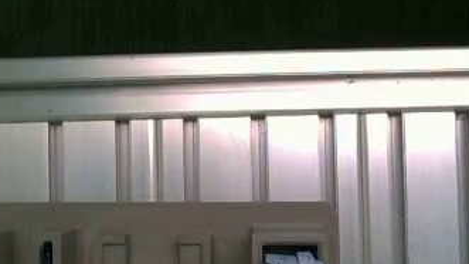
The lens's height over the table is 32.6 centimeters.
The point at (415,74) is 0.0 centimeters above the table.
